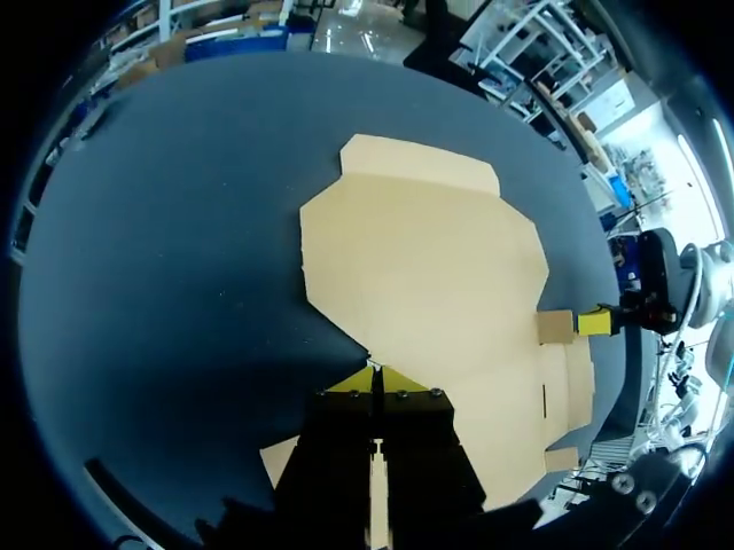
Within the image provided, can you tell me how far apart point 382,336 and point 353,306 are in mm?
28

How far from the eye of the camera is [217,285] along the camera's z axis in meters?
0.132

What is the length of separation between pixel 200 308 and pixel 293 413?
8.9 cm

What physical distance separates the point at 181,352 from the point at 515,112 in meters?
3.735

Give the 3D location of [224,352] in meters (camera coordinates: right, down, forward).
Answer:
(-0.095, 0.043, 0.124)

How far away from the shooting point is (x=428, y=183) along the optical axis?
21.3cm

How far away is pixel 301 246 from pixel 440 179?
0.500 ft

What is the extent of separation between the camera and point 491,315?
0.200 m

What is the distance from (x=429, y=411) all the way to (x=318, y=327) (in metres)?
0.098

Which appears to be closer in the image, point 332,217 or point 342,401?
point 342,401

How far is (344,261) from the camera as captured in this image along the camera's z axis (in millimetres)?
163

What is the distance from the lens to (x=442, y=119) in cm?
26.0

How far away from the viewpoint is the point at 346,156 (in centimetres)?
18.3

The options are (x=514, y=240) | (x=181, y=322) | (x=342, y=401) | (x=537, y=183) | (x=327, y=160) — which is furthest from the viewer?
(x=537, y=183)

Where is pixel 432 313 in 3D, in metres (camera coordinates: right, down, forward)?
(0.042, 0.023, 0.179)

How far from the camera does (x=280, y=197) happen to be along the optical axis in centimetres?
16.1

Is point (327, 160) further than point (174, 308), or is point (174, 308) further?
point (327, 160)

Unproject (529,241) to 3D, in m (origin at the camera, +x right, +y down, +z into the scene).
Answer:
(0.183, -0.051, 0.247)

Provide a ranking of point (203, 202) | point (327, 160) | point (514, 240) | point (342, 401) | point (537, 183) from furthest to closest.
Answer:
point (537, 183) → point (514, 240) → point (327, 160) → point (203, 202) → point (342, 401)

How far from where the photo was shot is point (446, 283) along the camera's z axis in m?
0.190

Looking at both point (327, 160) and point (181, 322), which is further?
point (327, 160)

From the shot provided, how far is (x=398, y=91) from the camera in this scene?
9.87 inches

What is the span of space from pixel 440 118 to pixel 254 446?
1.287 ft
